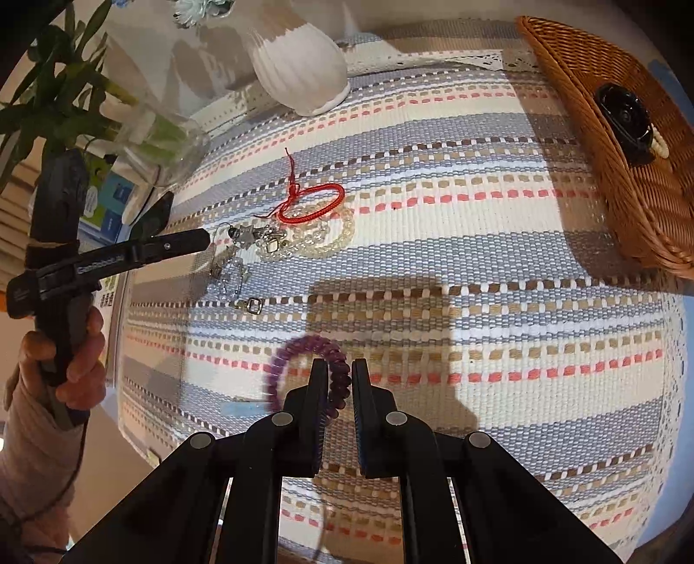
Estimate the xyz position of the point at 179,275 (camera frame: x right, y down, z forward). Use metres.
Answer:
(-0.201, -0.025, 0.288)

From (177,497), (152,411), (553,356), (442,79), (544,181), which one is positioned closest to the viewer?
(177,497)

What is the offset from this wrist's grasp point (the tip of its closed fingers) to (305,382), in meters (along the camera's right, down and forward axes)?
(-0.027, 0.026, 0.056)

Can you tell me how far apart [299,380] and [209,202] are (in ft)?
0.831

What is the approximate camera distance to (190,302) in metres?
0.265

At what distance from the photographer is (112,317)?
0.369 m

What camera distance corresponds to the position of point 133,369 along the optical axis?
12.09 inches

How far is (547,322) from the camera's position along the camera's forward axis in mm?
127

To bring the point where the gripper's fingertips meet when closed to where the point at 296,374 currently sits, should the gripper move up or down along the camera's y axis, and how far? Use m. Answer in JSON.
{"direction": "down", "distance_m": 0.021}

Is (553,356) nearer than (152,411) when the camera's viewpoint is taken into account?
Yes

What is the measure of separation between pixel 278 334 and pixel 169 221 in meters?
0.297

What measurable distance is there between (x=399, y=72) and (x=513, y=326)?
0.958 feet

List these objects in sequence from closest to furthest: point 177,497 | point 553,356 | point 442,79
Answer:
point 177,497, point 553,356, point 442,79

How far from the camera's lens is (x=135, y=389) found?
0.296 meters

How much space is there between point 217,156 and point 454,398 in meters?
0.412

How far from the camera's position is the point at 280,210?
21.4 centimetres

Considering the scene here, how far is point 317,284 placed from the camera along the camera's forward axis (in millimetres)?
199

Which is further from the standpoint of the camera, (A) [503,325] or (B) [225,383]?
(B) [225,383]

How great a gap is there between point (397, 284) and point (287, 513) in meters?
0.202

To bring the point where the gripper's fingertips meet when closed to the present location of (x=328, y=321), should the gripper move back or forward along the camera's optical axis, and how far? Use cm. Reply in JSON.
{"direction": "forward", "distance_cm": 5.9}

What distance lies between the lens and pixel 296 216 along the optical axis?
225mm

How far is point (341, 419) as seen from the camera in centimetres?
16.7

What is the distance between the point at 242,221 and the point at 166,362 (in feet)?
0.626

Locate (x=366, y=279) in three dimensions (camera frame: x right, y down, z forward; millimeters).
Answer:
(17, -12, 184)

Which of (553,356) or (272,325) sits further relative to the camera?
(272,325)

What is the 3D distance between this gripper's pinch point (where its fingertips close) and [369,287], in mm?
69

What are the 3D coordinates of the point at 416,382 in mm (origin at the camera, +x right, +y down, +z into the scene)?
(46, 52, 154)
